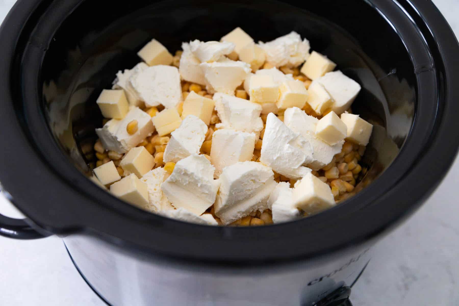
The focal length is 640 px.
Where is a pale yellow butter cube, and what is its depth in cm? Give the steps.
Pixel: (312, 194)
Endpoints: (294, 187), (335, 204)
Size in pixels = sqrt((335 - 294)^2 + (204 - 187)^2) = 44 px
Actual size ≈ 3.0 cm
Depth = focal length * actual size / size in pixels = 640 * 3.0 / 44 = 43.6 cm
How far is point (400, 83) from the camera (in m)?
0.477
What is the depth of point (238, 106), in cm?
51.8
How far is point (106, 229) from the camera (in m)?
0.364
